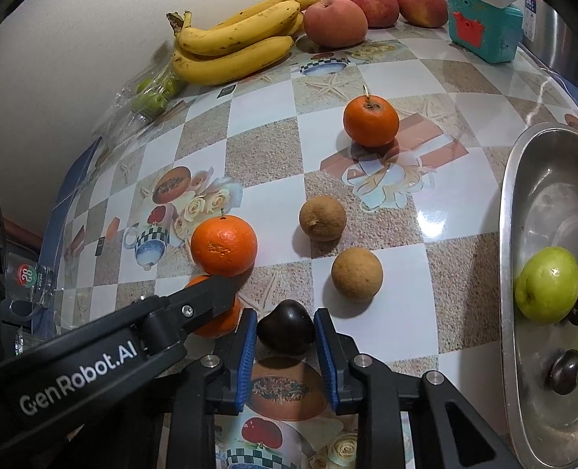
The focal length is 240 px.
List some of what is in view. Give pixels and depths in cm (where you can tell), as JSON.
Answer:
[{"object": "dark fruit", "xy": [286, 328], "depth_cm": 10.7}, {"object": "steel bowl", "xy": [541, 428]}]

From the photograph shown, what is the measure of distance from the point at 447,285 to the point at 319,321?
7.2 cm

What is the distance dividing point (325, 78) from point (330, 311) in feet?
0.66

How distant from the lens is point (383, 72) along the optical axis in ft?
0.57

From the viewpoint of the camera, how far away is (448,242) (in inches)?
4.50

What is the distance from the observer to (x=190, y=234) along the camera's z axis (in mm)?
179

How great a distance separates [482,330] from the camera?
90 millimetres

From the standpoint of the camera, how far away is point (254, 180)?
0.18 meters

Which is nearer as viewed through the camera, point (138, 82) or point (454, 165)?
point (454, 165)

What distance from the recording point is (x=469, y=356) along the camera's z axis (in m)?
0.09

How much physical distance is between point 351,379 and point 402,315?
0.06 m

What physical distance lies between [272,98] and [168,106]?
19.7 cm

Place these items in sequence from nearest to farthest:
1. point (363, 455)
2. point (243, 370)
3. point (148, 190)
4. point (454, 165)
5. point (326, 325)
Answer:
point (363, 455) < point (243, 370) < point (326, 325) < point (454, 165) < point (148, 190)

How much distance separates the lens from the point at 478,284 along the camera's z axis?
10.0 cm

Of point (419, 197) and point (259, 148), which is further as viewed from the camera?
point (259, 148)

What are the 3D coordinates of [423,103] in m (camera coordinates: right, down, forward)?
(0.105, -0.105, 0.150)

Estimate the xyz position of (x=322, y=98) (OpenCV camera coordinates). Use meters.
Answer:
(0.029, -0.116, 0.183)

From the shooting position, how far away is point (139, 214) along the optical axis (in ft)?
0.71
